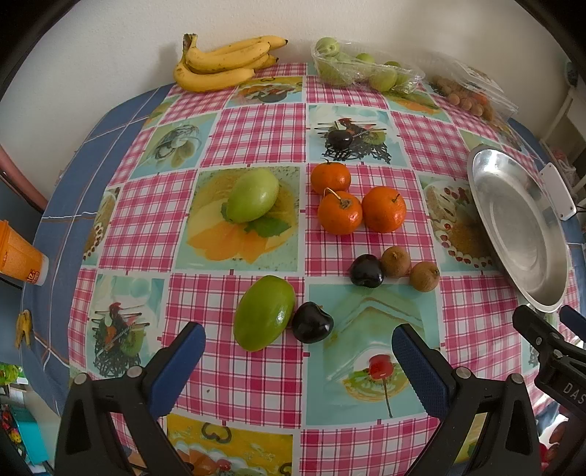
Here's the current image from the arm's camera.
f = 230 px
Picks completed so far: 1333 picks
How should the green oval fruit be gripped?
Gently, around its middle
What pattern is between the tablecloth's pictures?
It has a pink and white checked pattern.
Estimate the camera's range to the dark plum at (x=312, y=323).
14.6 cm
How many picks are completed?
So far, 1333 picks have been completed.
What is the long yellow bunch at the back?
A bunch of bananas
